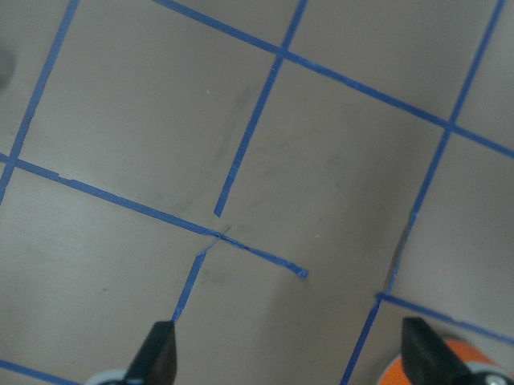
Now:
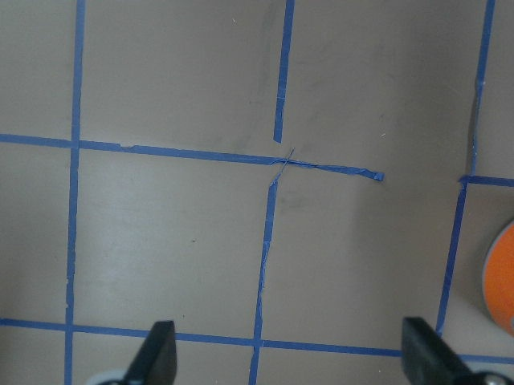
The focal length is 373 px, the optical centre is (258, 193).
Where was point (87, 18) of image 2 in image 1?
[63, 45]
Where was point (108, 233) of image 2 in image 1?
[18, 259]
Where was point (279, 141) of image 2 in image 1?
[218, 215]
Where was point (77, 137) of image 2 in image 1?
[16, 155]
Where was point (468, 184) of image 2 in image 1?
[382, 301]
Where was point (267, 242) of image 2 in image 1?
[179, 309]
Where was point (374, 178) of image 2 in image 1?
[298, 274]
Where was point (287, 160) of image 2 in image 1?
[220, 235]
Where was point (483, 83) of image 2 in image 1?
[416, 215]
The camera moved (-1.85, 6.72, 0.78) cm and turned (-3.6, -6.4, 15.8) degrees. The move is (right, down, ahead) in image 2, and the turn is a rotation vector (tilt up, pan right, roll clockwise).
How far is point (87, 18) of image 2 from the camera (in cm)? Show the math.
Same point in image 1: (63, 45)
Lens distortion: small
With the camera's turn undone = (63, 45) rotated by (3.6, 6.4, -15.8) degrees = (75, 78)
Shift in y = 78 − 18 = 60 px
Pixels from centre = 78 − 193 = -115 px
Depth = (focal length × move down − pixels from centre × move ahead) / shift = (373 × 6.72 − (-115) × 0.78) / 60 = (2506.56 − (-89.7)) / 60 = 2596.26 / 60 = 43.3 cm
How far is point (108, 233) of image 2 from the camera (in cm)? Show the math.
Same point in image 1: (18, 259)
Lens distortion: small
With the camera's turn undone = (18, 259) rotated by (3.6, 6.4, -15.8) degrees = (97, 285)
Shift in y = 285 − 233 = 52 px
Pixels from centre = 285 − 193 = 92 px
Depth = (focal length × move down − pixels from centre × move ahead) / shift = (373 × 6.72 − 92 × 0.78) / 52 = (2506.56 − 71.76) / 52 = 2434.8 / 52 = 46.8 cm
